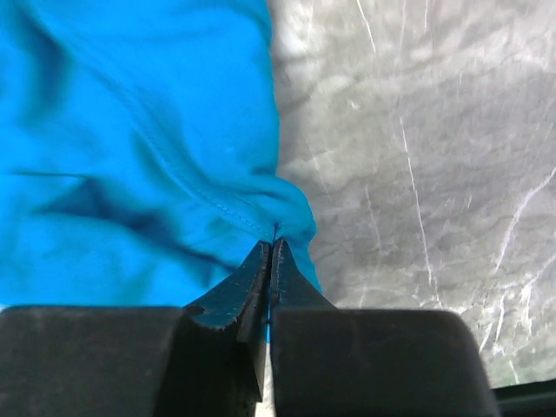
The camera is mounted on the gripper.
The z-distance from the camera to the teal-blue t-shirt at pixel column 131, row 148 is 15.8 cm.
The actual distance between point column 476, row 85 and point column 27, row 191 is close to 21.5 cm.
Of the two, point column 126, row 102 and point column 355, row 298, the one nearest the camera is point column 126, row 102.
